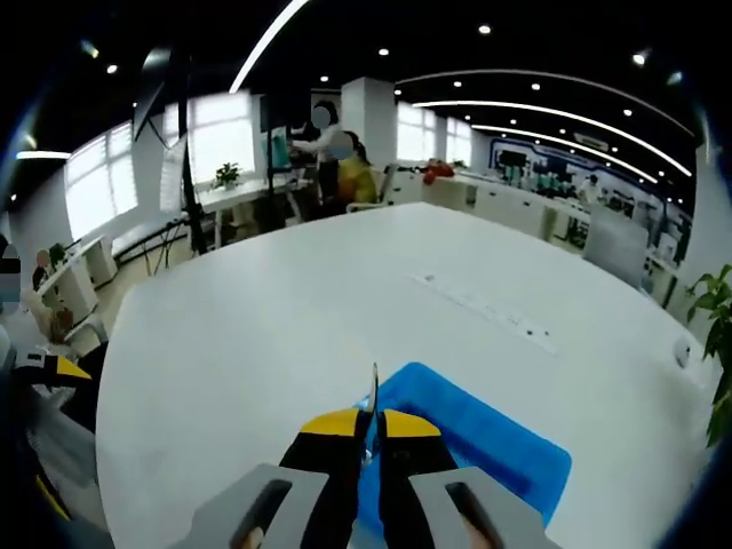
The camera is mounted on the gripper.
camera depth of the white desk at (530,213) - 1.90 meters.
